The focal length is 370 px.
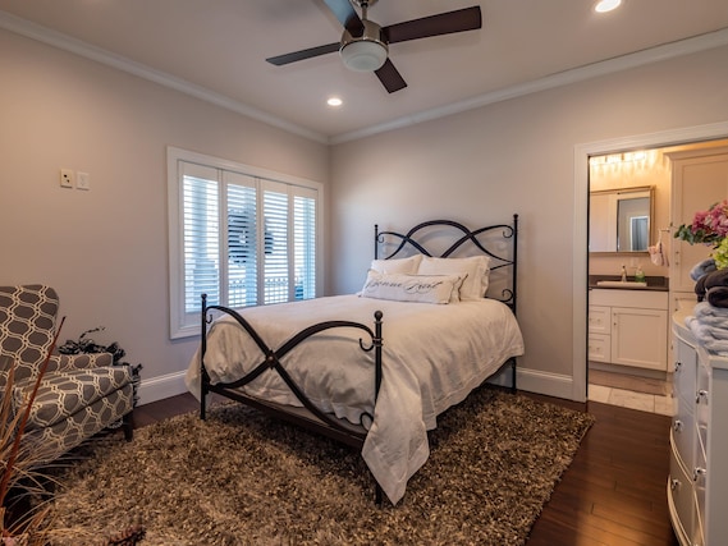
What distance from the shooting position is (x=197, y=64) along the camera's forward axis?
2.95 metres

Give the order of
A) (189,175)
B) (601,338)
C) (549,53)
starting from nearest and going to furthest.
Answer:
1. (549,53)
2. (189,175)
3. (601,338)

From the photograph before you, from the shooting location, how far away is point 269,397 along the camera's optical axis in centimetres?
228

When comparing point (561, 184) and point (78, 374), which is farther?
point (561, 184)

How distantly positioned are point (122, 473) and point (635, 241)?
5.32 meters

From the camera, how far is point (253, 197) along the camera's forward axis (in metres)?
3.89

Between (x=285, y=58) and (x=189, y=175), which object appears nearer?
(x=285, y=58)

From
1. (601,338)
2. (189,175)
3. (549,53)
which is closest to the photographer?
(549,53)

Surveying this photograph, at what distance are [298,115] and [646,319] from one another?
423 centimetres

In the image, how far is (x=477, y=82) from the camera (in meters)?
3.28

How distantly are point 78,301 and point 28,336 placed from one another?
0.46 metres

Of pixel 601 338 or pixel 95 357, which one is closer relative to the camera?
pixel 95 357

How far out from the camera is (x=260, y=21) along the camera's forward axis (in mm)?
2413

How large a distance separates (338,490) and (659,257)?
422 centimetres

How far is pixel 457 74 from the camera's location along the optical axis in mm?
3134

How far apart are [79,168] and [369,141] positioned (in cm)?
288

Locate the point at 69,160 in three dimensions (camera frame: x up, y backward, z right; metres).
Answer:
(0.82, -2.65, -2.13)

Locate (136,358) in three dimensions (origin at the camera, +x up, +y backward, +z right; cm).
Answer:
(-70, -301, -187)

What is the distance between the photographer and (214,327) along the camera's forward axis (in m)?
2.64

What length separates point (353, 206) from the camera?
4592 mm

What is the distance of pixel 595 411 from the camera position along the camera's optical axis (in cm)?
300

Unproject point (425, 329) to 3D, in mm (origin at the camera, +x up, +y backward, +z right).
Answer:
(-324, -2137, 351)

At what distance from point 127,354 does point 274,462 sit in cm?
167
